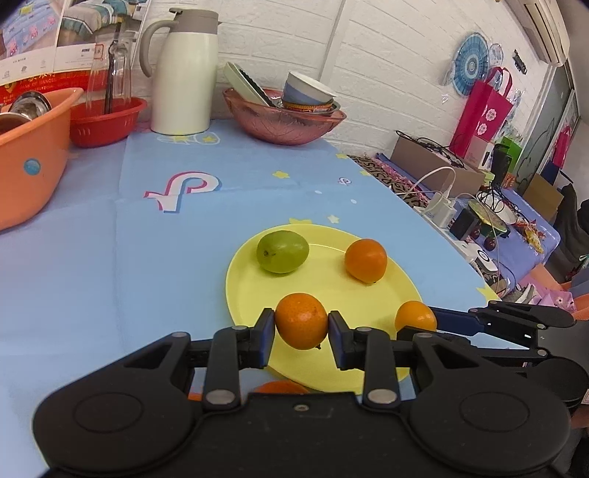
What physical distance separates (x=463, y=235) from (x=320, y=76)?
1.752ft

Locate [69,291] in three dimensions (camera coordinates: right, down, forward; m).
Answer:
(-0.195, 0.033, 0.166)

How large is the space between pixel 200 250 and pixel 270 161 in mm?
250

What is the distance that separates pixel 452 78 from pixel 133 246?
45.41 inches

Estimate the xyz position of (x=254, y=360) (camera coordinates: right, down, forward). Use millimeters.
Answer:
(-19, 43, 102)

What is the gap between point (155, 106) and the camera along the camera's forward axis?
1.370 feet

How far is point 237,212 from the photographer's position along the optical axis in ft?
1.009

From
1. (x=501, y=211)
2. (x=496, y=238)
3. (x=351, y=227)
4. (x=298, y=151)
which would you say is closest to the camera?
(x=351, y=227)

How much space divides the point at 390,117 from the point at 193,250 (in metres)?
0.838

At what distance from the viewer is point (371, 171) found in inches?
30.00

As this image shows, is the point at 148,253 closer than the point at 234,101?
Yes

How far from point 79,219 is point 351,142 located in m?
0.789

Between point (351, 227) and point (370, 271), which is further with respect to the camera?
point (351, 227)

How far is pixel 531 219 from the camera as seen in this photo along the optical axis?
1107mm

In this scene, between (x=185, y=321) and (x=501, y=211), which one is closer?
(x=185, y=321)

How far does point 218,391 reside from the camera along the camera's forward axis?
0.203ft

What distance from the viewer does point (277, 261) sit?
23.1 cm

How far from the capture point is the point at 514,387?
0.050 meters

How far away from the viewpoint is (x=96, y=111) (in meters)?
0.341

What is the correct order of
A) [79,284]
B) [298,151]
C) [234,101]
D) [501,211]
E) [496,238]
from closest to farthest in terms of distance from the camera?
[79,284]
[234,101]
[298,151]
[496,238]
[501,211]

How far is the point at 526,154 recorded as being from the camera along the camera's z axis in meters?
1.551

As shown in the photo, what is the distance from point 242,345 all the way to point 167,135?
1.603 ft

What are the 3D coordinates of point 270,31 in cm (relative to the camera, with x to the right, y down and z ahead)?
(-7.3, -51.2, 47.9)
